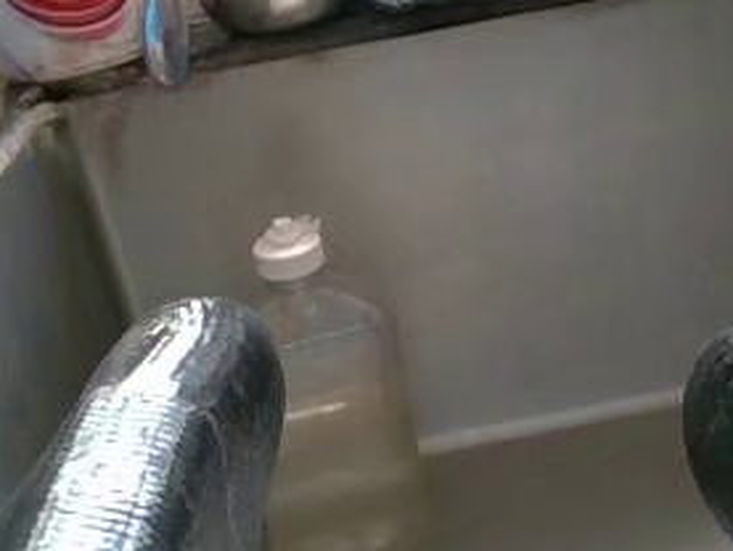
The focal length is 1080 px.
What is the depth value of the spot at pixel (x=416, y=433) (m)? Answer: 0.579m or so.
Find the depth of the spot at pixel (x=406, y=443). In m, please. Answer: About 0.516m.
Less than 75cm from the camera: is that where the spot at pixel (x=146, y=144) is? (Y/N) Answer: Y
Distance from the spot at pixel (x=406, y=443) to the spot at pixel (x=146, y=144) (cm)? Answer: Looks like 18.9cm.
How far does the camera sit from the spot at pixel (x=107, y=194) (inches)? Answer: It's about 20.2in away.
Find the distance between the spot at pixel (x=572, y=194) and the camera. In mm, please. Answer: Its depth is about 527mm.
